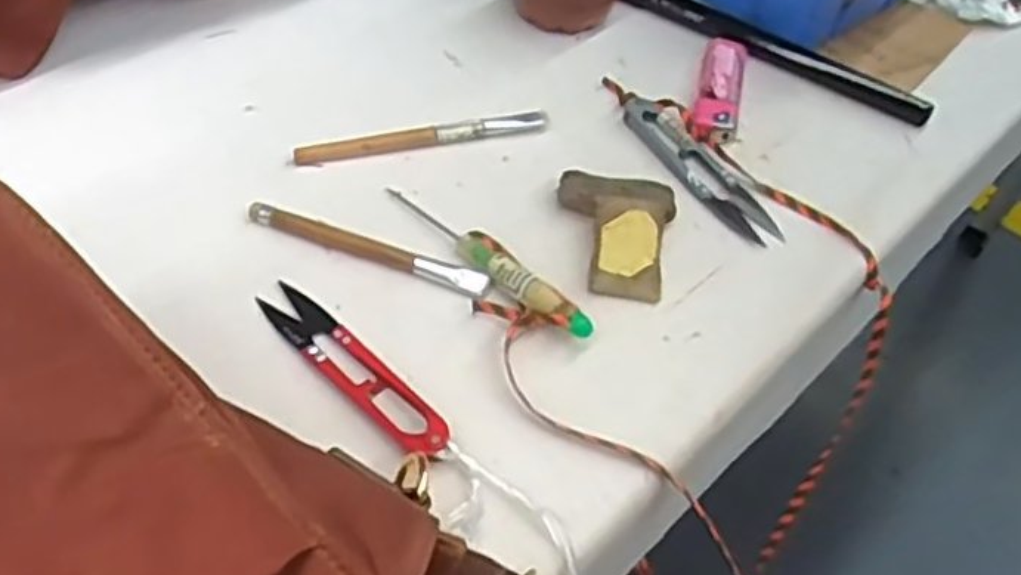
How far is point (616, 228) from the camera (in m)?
0.390
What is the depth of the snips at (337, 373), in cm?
34.5
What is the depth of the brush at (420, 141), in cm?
44.3
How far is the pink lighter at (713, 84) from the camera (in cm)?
47.2
